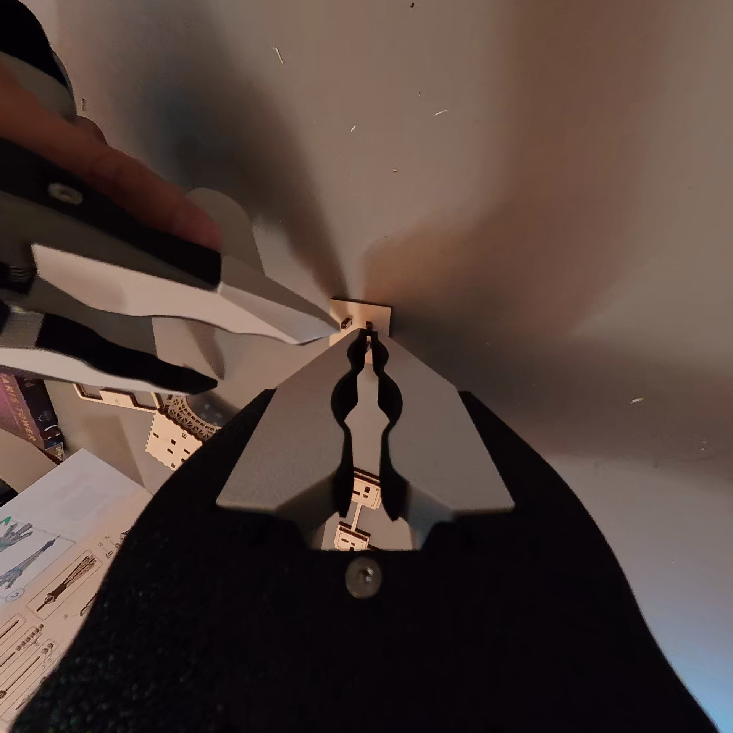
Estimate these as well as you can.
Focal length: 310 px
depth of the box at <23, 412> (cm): 27.9
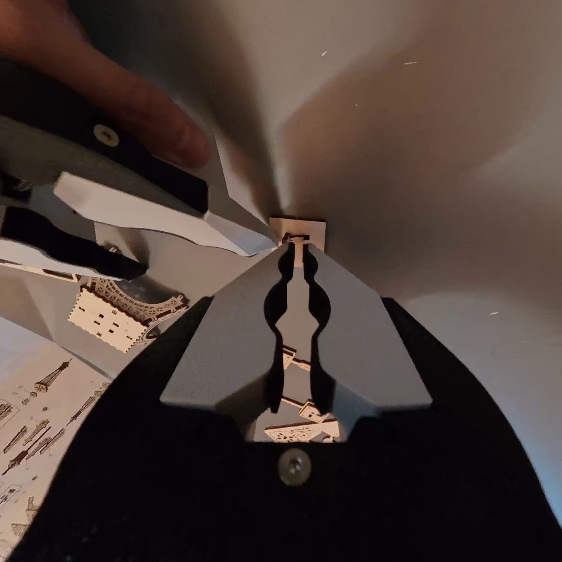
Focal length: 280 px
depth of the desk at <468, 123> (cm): 11.1
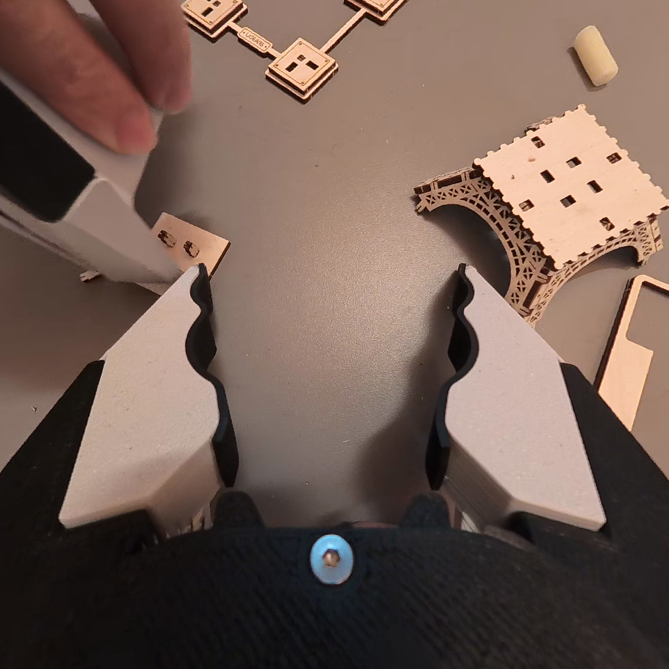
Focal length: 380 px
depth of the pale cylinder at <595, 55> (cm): 15.6
